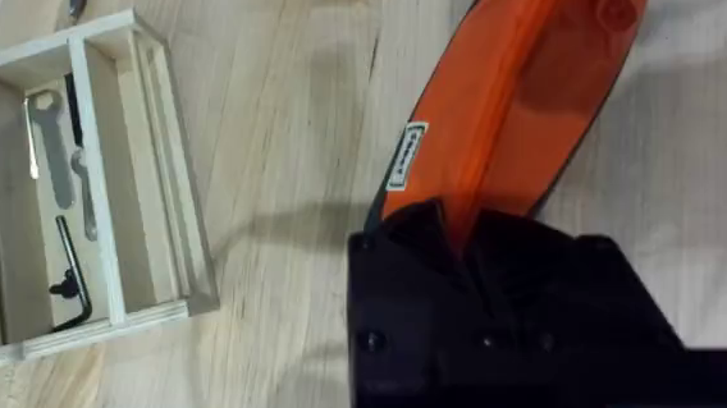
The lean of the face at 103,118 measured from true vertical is 2 degrees.
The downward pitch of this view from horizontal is 81 degrees.
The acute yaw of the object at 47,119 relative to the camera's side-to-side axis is 72 degrees.
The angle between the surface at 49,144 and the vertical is 87 degrees.
